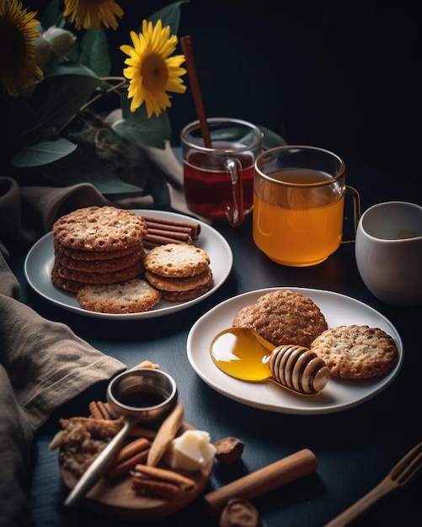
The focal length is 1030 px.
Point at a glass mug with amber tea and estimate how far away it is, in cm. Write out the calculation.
Location: (300, 204)
Edge pixels: (297, 266), (302, 146)
Apparent span = sqrt((302 - 297)^2 + (266 - 146)^2) = 120 px
True span: about 11.6 cm
Depth = focal length * true span / apparent span = 1030 * 11.6 / 120 = 99.6 cm
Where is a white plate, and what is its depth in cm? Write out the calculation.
Location: (269, 390)
Edge pixels: (189, 354), (401, 359)
Apparent span = sqrt((401 - 189)^2 + (359 - 354)^2) = 212 px
True span: about 17.3 cm
Depth = focal length * true span / apparent span = 1030 * 17.3 / 212 = 84.1 cm
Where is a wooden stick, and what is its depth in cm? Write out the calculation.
Location: (262, 480)
Edge pixels: (205, 505), (315, 457)
Apparent span = sqrt((315 - 205)^2 + (505 - 457)^2) = 120 px
True span: about 8.7 cm
Depth = focal length * true span / apparent span = 1030 * 8.7 / 120 = 74.7 cm
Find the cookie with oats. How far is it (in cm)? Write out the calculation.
Location: (99, 229)
Edge pixels: (52, 230), (146, 228)
Apparent span = sqrt((146 - 52)^2 + (230 - 228)^2) = 94 px
True span: about 8.8 cm
Depth = focal length * true span / apparent span = 1030 * 8.8 / 94 = 96.4 cm
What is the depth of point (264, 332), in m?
0.874
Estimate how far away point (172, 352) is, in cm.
88.6
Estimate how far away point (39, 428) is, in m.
0.796
